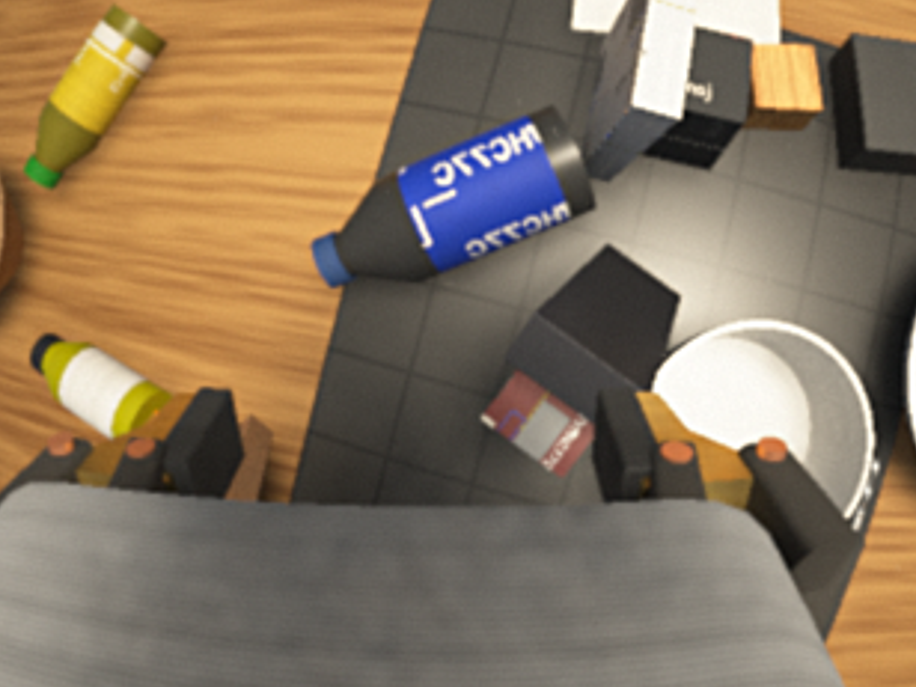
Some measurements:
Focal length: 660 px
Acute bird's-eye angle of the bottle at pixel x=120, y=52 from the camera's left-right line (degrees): 53
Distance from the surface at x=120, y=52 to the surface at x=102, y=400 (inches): 9.1
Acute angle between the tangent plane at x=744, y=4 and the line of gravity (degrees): 89
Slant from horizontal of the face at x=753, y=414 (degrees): 0
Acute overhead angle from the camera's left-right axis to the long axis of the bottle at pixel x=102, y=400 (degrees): 23
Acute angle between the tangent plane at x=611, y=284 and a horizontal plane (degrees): 67
